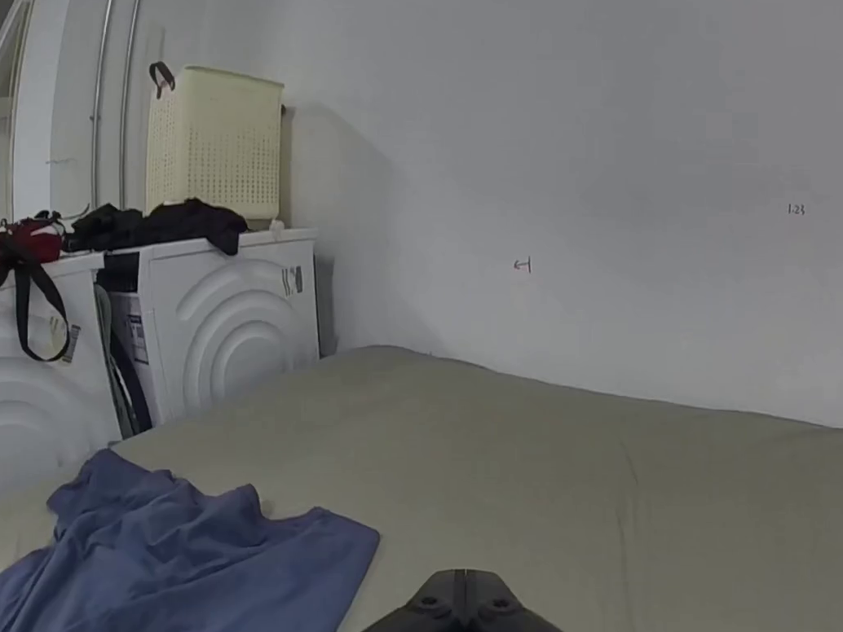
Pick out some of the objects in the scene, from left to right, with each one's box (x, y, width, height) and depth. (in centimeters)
- black clothing: [64, 198, 184, 59]; 90.1 cm
- white washing machine: [104, 230, 215, 194]; 93.9 cm
- beige laundry basket: [146, 64, 138, 156]; 104.8 cm

